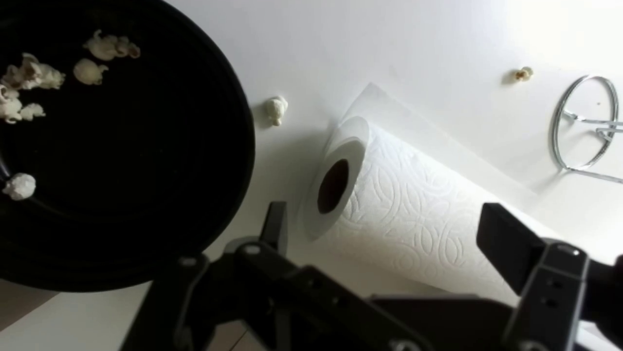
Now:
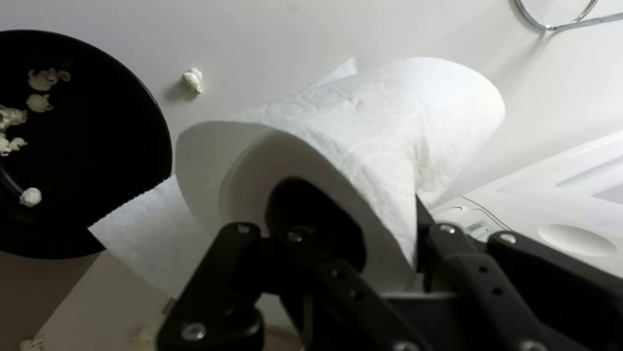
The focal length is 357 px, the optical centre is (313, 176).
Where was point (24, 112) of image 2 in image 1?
[62, 76]
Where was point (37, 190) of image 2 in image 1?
[33, 179]
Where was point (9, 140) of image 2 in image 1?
[23, 104]
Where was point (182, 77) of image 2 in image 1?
[266, 102]
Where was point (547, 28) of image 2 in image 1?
[566, 167]
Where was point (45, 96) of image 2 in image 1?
[102, 68]
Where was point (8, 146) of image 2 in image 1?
[19, 111]
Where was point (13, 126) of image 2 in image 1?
[41, 89]
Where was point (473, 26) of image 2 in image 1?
[519, 146]
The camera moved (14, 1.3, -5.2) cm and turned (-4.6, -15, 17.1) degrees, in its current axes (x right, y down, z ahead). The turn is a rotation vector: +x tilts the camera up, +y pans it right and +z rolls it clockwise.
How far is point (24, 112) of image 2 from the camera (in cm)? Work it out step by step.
In image 1: (62, 76)
Lens distortion: small
Without the rotation = (62, 76) rotated by (4.6, 15, -17.1) degrees = (160, 117)
Shift in x = 160 - 24 = 136 px
Pixels from centre = 160 - 313 = -153 px
Depth = (focal length * move right - pixels from centre * move ahead) / shift = (357 * 14 - (-153) * (-5.2)) / 136 = (4998 - 795.6) / 136 = 4202.4 / 136 = 30.9 cm
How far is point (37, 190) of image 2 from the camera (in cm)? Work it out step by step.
In image 1: (33, 179)
Lens distortion: small
Without the rotation = (33, 179) rotated by (4.6, 15, -17.1) degrees = (167, 210)
Shift in x = 167 - 37 = 130 px
Pixels from centre = 167 - 313 = -146 px
Depth = (focal length * move right - pixels from centre * move ahead) / shift = (357 * 14 - (-146) * (-5.2)) / 130 = (4998 - 759.2) / 130 = 4238.8 / 130 = 32.6 cm
